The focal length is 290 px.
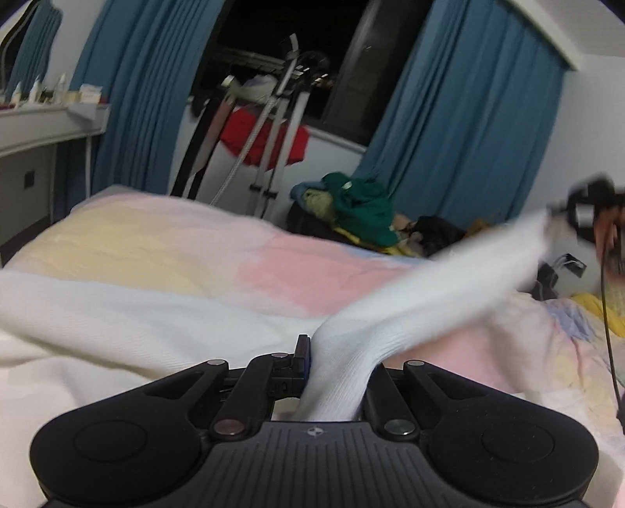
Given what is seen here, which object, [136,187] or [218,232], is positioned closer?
[218,232]

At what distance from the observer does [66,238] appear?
0.26 m

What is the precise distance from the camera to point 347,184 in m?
1.40

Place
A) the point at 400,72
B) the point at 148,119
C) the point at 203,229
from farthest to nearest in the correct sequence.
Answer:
the point at 400,72 → the point at 148,119 → the point at 203,229

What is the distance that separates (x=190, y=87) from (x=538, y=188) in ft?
8.20

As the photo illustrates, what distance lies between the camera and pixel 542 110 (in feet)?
4.95

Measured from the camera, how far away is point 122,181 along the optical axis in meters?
1.40

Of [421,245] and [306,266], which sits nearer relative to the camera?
[306,266]

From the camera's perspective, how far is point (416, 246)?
1476 millimetres

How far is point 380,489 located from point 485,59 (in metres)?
2.27

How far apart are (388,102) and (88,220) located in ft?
6.18

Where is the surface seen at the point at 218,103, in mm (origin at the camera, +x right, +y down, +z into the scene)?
(-305, -522, 761)

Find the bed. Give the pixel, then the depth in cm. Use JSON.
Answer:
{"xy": [156, 250], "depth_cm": 30.9}

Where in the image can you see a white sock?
[430, 289]

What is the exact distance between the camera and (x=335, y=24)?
1.39m

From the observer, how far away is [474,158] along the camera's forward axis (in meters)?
1.69

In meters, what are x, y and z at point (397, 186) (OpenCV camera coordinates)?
(0.492, -0.533, 1.725)

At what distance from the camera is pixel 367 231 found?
1.30 meters

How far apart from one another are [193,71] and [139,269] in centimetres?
157.1
